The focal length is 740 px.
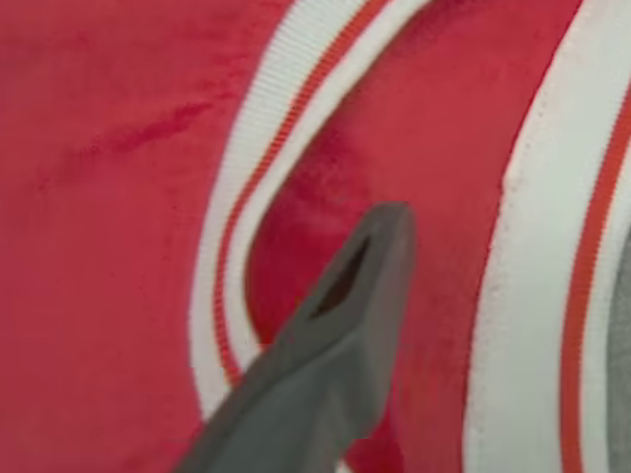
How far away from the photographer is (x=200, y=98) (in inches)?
5.24

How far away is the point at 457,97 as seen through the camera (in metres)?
0.123

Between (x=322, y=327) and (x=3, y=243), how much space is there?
0.070 metres

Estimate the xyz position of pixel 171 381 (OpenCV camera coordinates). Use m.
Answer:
(-0.020, 0.022, 0.124)

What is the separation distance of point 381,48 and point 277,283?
0.134ft

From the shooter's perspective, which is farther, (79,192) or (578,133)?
(79,192)

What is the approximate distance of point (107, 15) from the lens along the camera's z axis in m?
0.133

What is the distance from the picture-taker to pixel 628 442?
4.23 inches

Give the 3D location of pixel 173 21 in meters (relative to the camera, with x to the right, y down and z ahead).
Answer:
(-0.023, -0.036, 0.133)

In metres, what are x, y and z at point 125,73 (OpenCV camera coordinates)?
(-0.031, -0.028, 0.135)

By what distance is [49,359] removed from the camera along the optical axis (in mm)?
131

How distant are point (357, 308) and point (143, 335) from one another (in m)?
0.049

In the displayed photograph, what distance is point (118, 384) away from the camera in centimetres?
12.6

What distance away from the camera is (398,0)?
0.388 ft

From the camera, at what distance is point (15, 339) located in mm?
133

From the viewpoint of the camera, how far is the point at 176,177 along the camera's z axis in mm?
132

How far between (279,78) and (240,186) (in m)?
0.019

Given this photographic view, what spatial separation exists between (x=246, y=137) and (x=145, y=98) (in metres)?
0.021

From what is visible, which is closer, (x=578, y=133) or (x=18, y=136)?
(x=578, y=133)

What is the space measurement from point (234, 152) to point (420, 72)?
3.3 centimetres
